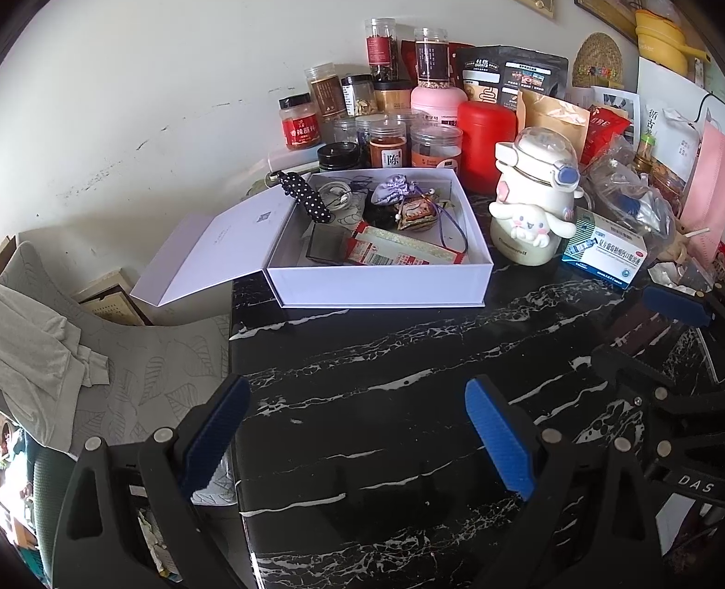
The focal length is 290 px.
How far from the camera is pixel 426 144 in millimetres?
382

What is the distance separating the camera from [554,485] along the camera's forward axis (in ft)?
0.15

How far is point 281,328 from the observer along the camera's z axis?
0.975 ft

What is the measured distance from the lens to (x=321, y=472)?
196mm

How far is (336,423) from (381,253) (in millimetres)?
198

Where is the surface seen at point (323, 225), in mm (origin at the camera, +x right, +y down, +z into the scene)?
(-48, -84, 337)

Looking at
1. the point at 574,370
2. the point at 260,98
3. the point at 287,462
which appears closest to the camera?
the point at 287,462

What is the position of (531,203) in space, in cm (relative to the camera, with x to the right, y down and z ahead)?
(18.0, -9.7, 25.3)

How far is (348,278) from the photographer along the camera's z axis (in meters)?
0.27

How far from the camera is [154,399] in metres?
0.52

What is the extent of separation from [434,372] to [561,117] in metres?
0.44

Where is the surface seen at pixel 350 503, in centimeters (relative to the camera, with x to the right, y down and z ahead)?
(-0.9, 16.2, 17.7)

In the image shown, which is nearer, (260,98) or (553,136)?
(553,136)

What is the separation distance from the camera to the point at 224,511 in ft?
1.43

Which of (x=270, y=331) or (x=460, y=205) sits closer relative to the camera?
(x=270, y=331)

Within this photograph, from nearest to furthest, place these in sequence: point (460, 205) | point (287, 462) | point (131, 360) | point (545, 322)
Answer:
point (287, 462)
point (545, 322)
point (460, 205)
point (131, 360)

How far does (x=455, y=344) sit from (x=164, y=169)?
653mm

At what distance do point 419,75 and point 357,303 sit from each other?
1.379ft

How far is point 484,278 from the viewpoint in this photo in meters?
0.26

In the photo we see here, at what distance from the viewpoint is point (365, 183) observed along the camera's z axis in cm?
42.7

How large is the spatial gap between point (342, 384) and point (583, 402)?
0.785ft

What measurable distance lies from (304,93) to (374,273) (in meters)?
0.45
